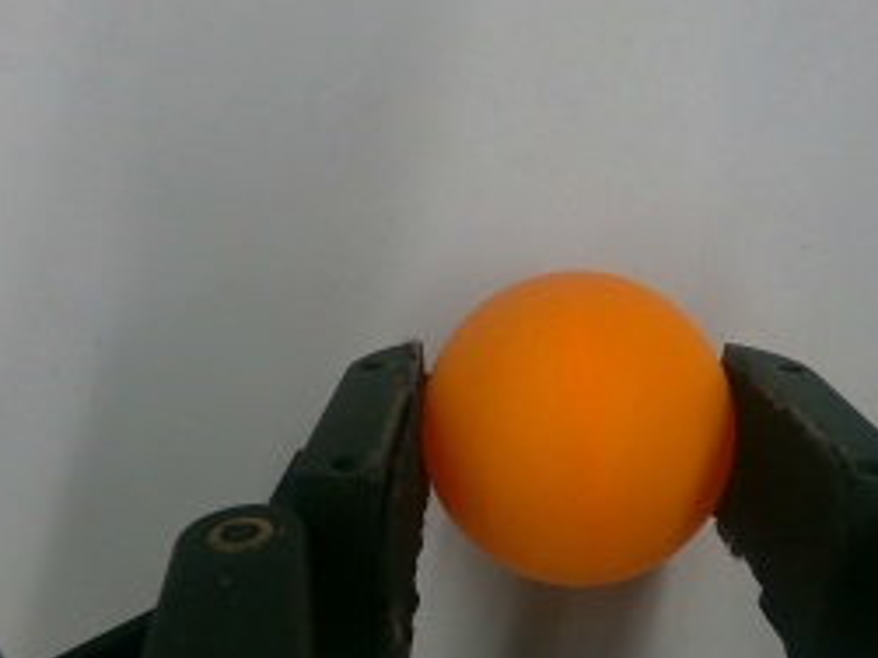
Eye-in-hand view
The distance from the camera to the orange ball @ <575, 390> is 7.8 centimeters.
The orange ball @ <575, 390> measures 3.5 centimeters across.
